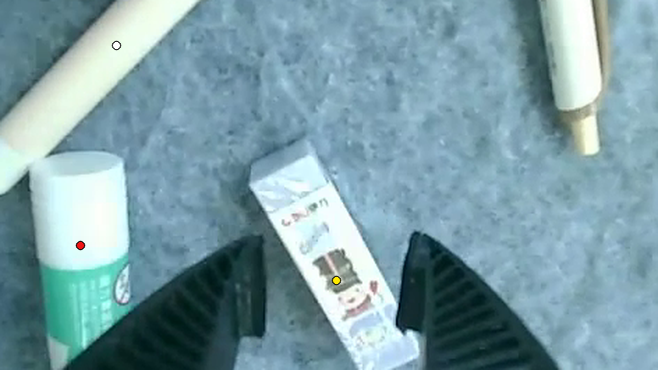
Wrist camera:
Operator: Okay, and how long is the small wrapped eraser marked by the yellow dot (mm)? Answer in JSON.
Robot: {"estimate_mm": 61}
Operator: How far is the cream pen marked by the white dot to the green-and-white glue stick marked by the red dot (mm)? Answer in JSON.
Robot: {"estimate_mm": 44}
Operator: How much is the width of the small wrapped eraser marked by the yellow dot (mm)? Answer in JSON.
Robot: {"estimate_mm": 16}
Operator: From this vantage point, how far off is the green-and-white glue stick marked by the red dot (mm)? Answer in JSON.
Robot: {"estimate_mm": 136}
